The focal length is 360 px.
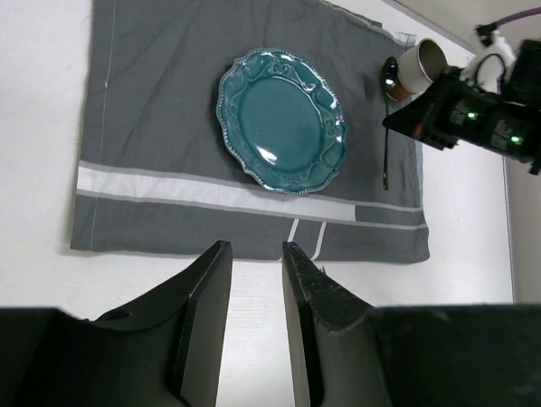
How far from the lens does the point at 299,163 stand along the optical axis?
0.493 meters

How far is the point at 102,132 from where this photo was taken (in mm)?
373

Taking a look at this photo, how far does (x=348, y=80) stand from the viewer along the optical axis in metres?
0.565

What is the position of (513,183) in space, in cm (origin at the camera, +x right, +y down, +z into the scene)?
(56.5, -4.6, 82.0)

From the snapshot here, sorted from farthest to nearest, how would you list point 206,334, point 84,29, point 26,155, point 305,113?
point 305,113 → point 84,29 → point 26,155 → point 206,334

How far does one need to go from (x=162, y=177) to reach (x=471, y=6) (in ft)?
2.366

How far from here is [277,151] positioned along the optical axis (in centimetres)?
47.9

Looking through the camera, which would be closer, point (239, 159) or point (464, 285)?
point (239, 159)

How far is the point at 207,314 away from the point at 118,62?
382 mm

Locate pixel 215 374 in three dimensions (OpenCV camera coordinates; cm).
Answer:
(-1.7, 5.3, 10.9)

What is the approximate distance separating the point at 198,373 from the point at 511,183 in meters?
0.943

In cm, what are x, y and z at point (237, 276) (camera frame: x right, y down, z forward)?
(-4.1, 9.0, 43.3)

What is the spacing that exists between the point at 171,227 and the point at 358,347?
37.5 cm

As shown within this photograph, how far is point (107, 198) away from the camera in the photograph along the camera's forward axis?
0.363 m

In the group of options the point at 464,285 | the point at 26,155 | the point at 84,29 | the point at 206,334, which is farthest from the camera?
the point at 464,285

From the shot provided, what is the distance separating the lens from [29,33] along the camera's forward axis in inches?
14.00

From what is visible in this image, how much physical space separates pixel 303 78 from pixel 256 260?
0.884 ft

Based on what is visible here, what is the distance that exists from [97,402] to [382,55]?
2.211ft

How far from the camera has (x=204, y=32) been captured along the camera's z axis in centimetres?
45.0

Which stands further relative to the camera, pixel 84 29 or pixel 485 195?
pixel 485 195

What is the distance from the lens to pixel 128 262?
37.3 cm

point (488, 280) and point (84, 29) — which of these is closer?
point (84, 29)

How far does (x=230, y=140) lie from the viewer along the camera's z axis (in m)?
0.432
